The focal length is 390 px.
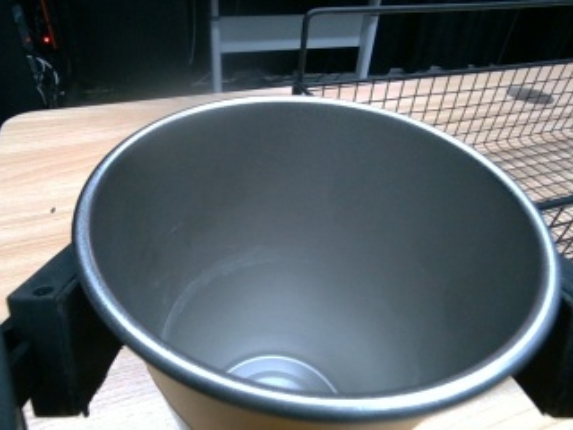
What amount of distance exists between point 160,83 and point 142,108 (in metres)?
1.261

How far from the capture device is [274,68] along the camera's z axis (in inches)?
83.38

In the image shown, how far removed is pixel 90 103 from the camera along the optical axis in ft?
5.389

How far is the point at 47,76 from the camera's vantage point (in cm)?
136.7

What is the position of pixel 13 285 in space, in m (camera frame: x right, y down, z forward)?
(-0.150, 0.039, 0.202)

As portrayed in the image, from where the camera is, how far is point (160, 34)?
1382mm

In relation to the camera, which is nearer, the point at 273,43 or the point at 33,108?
the point at 33,108

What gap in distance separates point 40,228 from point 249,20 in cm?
156.0

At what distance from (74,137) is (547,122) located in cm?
45.4

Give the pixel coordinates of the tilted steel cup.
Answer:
(308, 260)

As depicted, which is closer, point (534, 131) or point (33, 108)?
point (534, 131)

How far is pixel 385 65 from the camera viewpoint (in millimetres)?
2213

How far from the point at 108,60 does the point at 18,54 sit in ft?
1.781

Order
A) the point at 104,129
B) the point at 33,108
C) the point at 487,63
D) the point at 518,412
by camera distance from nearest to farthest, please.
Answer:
the point at 518,412 → the point at 104,129 → the point at 33,108 → the point at 487,63

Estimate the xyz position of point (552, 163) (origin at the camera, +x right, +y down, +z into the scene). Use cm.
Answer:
(22.5, -4.4, 34.6)

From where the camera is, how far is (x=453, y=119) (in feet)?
1.318

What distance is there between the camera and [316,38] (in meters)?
1.700

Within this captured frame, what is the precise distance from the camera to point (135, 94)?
158.2 cm
